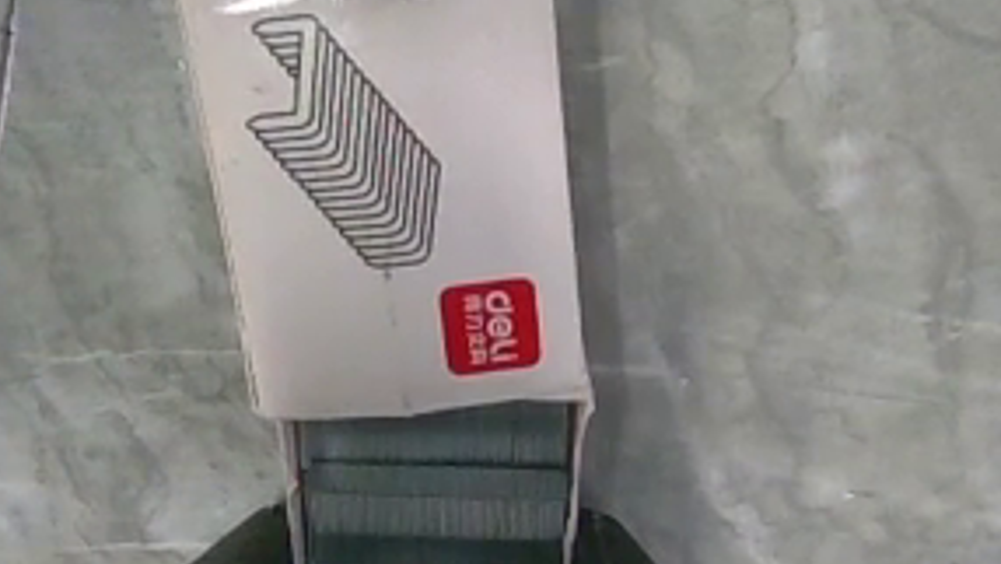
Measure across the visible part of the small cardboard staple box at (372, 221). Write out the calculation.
Actual span ~ 2.9 cm
Opposite edges: (227, 235), (568, 203)
Apparent span = sqrt((568 - 227)**2 + (235 - 203)**2) = 342 px
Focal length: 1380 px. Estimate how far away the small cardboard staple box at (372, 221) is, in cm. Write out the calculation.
Distance from the camera = focal length * actual span / apparent span = 1380 * 2.9 / 342 = 11.7 cm
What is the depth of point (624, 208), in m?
0.135
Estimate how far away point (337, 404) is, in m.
0.125
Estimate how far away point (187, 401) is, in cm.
14.4
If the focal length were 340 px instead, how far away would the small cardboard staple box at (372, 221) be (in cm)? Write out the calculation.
Distance from the camera = focal length * actual span / apparent span = 340 * 2.9 / 342 = 2.9 cm
